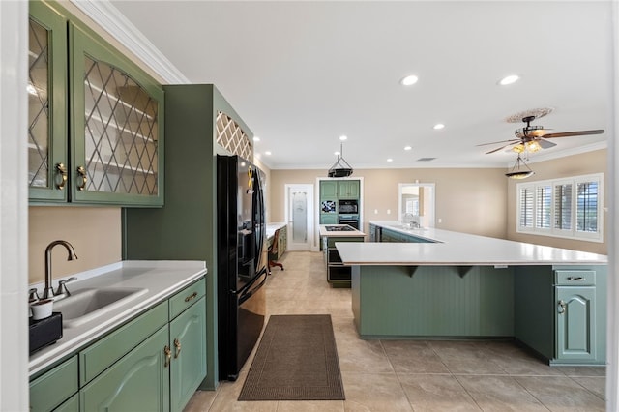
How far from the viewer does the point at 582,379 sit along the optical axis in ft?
6.50

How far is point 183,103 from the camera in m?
1.86

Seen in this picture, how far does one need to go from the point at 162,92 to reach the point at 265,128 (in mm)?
2227

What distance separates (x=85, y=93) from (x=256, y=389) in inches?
82.8

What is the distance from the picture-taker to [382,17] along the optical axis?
5.52 ft

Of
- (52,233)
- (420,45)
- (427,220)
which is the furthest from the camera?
(427,220)

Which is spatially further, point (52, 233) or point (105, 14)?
point (105, 14)

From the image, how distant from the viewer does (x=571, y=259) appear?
6.88 ft

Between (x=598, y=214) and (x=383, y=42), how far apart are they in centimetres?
587

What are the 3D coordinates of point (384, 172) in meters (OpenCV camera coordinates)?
(2.20, -0.98, 7.51)

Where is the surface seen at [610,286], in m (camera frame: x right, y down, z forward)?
(0.56, 0.15, 0.48)

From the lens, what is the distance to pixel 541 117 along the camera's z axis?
3.49 meters

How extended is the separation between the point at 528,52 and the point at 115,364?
131 inches

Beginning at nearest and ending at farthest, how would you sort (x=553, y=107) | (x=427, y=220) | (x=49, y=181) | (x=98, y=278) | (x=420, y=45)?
(x=49, y=181)
(x=98, y=278)
(x=420, y=45)
(x=553, y=107)
(x=427, y=220)

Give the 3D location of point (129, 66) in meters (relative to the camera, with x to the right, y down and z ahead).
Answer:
(-1.06, -0.82, 1.51)

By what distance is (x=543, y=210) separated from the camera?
6164 mm

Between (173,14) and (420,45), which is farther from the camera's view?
(420,45)

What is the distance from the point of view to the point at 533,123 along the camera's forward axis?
12.9 feet

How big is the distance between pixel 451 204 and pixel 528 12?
6.56m

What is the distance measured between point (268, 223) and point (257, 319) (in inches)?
193

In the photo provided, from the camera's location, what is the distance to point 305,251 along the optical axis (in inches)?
295

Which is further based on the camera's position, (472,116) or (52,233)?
(472,116)

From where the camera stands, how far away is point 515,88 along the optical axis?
8.74 ft
